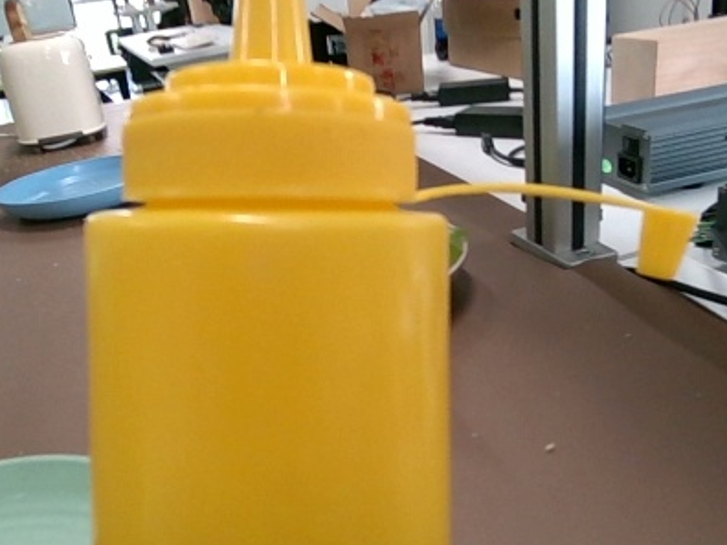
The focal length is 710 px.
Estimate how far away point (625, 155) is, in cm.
62.6
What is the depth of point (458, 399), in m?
0.369
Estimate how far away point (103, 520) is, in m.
0.088
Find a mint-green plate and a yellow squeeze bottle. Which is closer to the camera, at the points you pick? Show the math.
Mint-green plate: at (11, 518), depth: about 31.0 cm
Yellow squeeze bottle: at (268, 298), depth: about 7.8 cm
Depths: 7.8 < 31.0
Answer: yellow squeeze bottle
